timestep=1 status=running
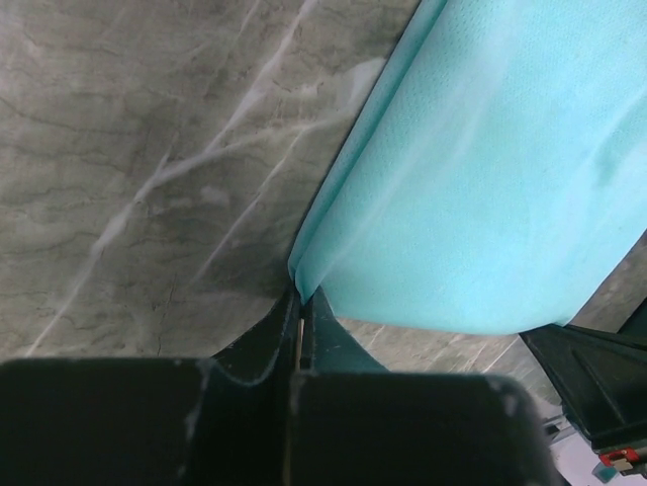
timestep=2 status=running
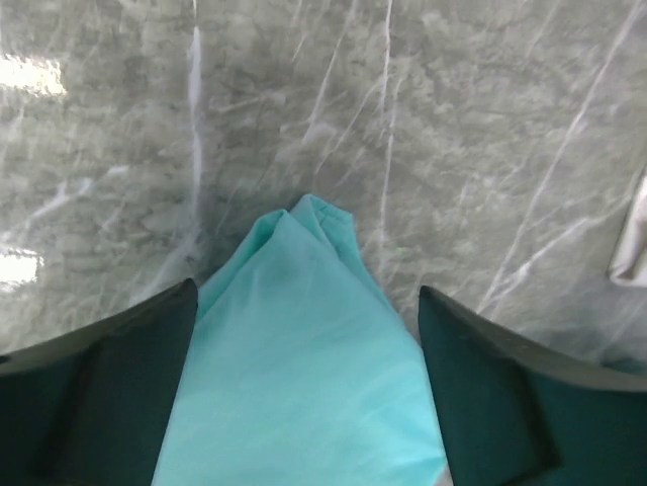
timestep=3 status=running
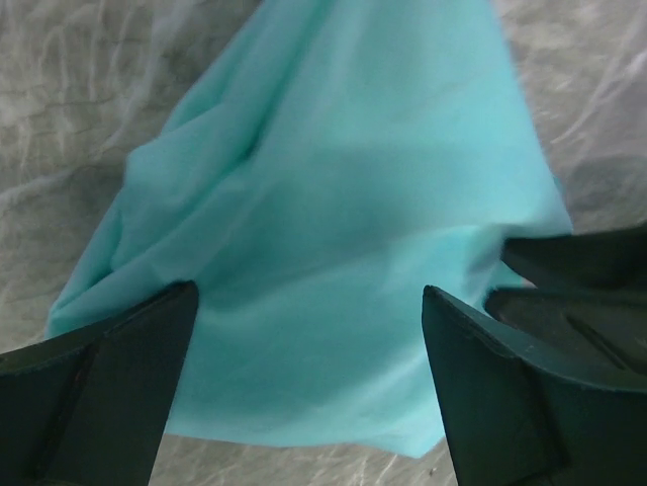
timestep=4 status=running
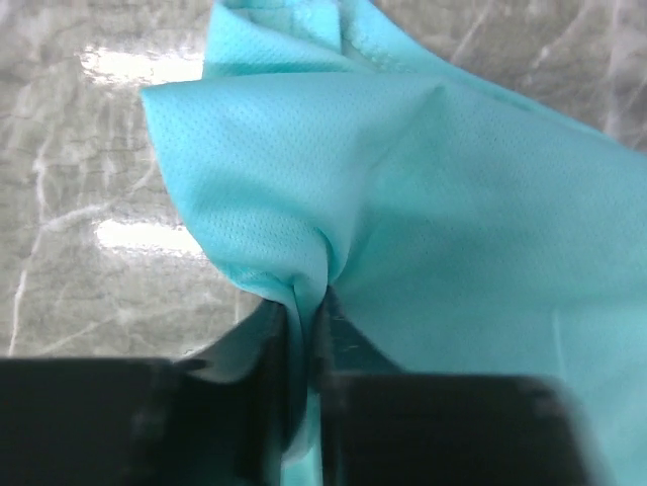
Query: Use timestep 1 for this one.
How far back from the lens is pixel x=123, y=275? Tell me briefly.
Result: Roughly 114 mm from the viewpoint.
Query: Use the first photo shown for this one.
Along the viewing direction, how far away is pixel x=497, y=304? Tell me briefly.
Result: Roughly 208 mm.
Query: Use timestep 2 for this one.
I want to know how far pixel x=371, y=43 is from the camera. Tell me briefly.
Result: It's 201 mm away.
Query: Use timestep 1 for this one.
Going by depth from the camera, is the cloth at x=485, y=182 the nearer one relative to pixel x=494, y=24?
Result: Nope.
